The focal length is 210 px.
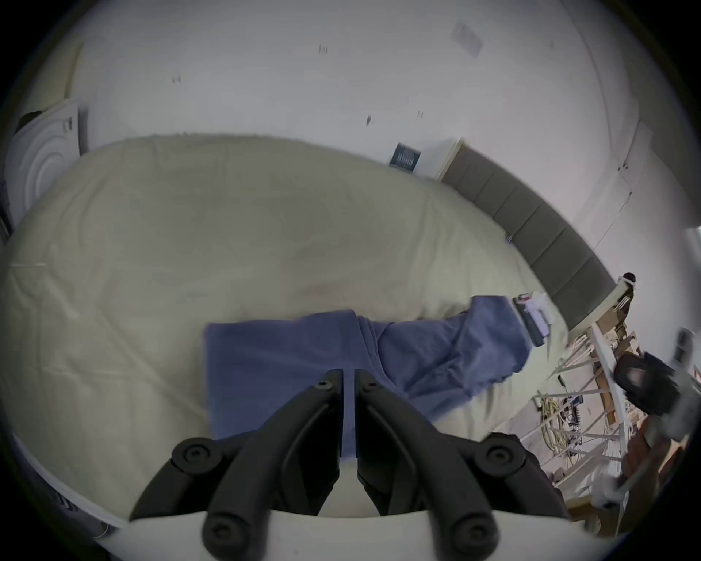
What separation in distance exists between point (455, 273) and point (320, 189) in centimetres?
36.8

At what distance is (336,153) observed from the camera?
800 millimetres

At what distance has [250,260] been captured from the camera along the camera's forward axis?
0.25 meters

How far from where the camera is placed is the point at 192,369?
0.481 feet

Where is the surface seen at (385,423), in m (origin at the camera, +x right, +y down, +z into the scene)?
(0.012, 0.049, 0.060)

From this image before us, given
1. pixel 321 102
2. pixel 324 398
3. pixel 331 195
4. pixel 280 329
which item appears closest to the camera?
pixel 324 398

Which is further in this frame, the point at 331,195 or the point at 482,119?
the point at 482,119

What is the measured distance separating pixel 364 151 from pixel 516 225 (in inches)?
33.93

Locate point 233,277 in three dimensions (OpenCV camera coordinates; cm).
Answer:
(-14.3, -0.5, 22.7)

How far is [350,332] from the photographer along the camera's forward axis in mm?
224

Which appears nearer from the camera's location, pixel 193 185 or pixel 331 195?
pixel 193 185

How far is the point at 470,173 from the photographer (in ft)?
3.25

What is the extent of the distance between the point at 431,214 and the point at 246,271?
59.4cm

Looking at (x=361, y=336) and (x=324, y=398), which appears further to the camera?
(x=361, y=336)

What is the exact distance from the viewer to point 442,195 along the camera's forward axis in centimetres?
91.6

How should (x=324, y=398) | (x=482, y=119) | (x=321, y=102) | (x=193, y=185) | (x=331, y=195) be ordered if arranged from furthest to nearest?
(x=482, y=119)
(x=321, y=102)
(x=331, y=195)
(x=193, y=185)
(x=324, y=398)

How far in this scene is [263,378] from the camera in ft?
0.50

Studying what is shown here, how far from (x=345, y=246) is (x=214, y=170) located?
376mm

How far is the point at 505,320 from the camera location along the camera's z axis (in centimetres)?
27.1

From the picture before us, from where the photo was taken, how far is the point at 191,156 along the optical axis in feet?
1.28

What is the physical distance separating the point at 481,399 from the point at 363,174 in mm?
729

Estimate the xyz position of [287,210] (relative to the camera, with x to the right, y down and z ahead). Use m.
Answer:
(-0.116, -0.128, 0.352)

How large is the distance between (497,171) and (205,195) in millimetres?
1255
